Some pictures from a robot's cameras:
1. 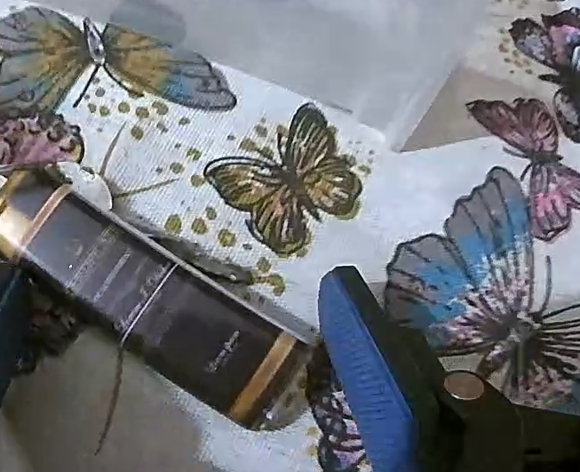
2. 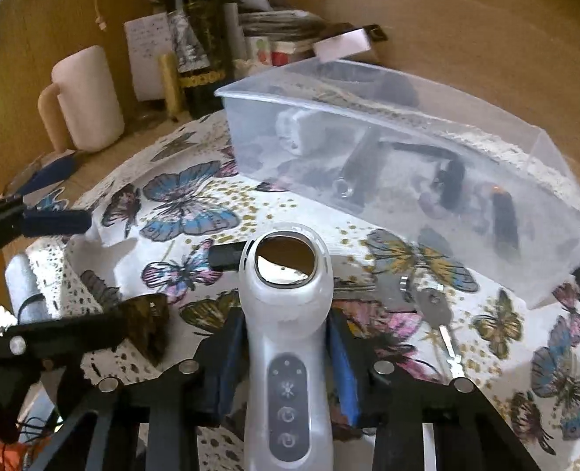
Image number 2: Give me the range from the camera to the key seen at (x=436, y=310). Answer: 13.0cm
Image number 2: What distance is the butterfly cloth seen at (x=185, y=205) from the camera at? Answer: 19.5cm
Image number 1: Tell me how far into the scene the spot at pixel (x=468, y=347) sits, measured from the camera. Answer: 13.8cm
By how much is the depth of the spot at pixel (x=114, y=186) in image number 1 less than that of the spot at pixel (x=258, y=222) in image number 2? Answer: 4.4cm
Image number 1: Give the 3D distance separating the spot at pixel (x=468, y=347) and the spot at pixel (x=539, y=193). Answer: 6.2cm
